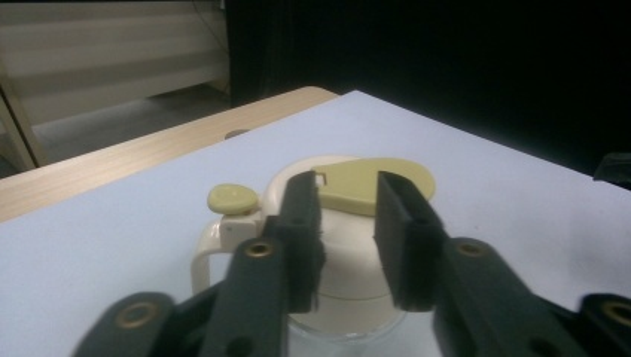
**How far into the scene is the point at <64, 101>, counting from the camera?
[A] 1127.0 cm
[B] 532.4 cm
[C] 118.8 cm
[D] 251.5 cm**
[C]

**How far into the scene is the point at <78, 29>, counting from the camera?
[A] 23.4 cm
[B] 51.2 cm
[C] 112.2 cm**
[C]

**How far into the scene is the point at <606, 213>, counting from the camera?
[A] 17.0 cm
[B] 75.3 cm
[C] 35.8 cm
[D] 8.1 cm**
[C]

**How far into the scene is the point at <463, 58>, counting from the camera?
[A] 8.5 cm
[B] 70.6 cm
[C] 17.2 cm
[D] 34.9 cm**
[B]

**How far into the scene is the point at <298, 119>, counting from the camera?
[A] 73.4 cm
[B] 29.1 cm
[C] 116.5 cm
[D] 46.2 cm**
[D]

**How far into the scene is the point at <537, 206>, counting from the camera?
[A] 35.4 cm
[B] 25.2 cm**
[A]

